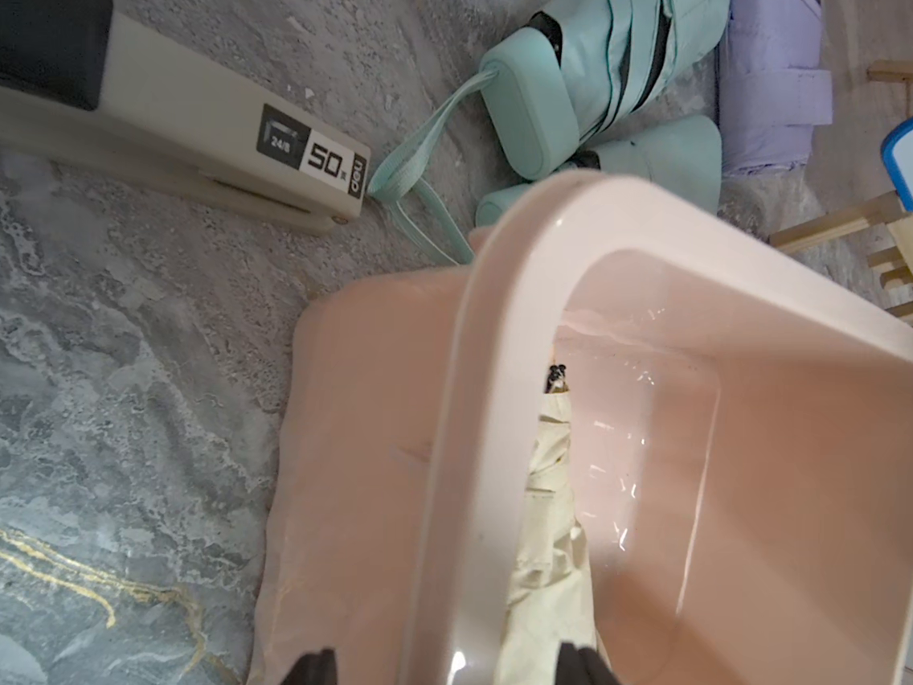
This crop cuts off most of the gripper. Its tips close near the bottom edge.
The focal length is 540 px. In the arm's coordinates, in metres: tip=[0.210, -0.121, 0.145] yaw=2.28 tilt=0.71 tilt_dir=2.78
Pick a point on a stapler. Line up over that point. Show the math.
Stapler: at (21, 55)
Spot straight below the gripper: (446, 670)
Gap right in the picture ≈ -0.050 m
Gap up in the picture ≈ 0.108 m
Picture right, in the arm's axes = (cos(yaw), sin(yaw)) = (cos(2.28), sin(2.28)) = (-0.651, 0.759)
Picture up, in the arm's axes = (-sin(yaw), cos(yaw)) = (-0.759, -0.651)
Move = gap right · picture right + gap up · picture up = -0.050 · (-0.651, 0.759) + 0.108 · (-0.759, -0.651) = (-0.049, -0.108) m
New position = tip + move = (0.210, -0.121) + (-0.049, -0.108) = (0.161, -0.229) m
Distance to move = √((-0.049)² + (-0.108)²) = 0.119 m
Lined up before the move (within 0.02 m)? 0.119 ≥ 0.02, so no
